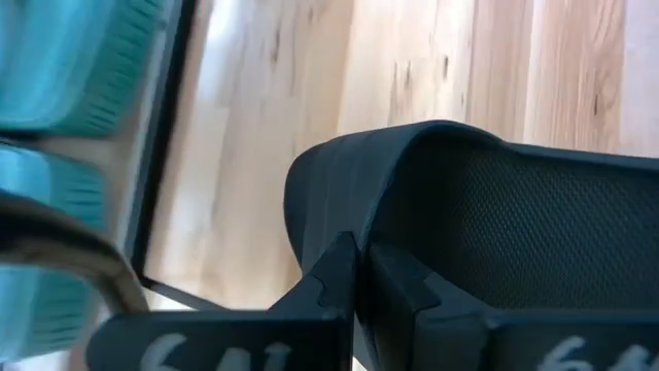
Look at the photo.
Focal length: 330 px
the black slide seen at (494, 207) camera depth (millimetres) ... 120
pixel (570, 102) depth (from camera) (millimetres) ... 189
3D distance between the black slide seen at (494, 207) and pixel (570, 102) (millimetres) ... 118
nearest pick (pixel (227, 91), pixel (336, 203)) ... pixel (336, 203)
